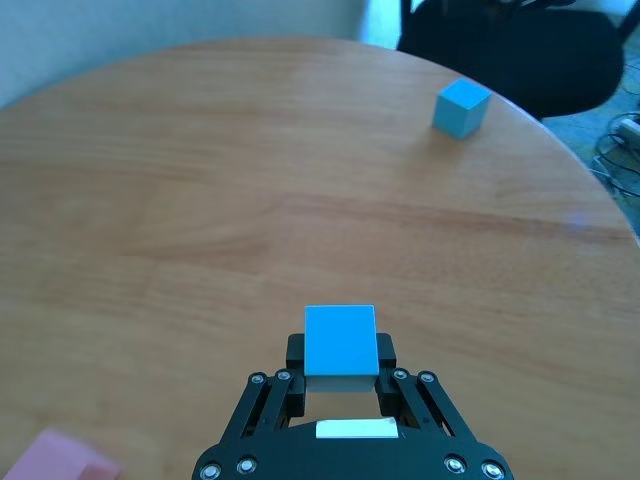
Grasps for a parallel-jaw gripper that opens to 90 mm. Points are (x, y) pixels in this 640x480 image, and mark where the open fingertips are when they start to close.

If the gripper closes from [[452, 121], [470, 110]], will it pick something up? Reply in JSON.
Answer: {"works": false, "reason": "too_narrow"}

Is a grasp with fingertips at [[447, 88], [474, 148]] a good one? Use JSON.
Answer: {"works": true}

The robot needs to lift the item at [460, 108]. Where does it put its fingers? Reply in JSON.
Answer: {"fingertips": [[411, 110], [503, 134]]}

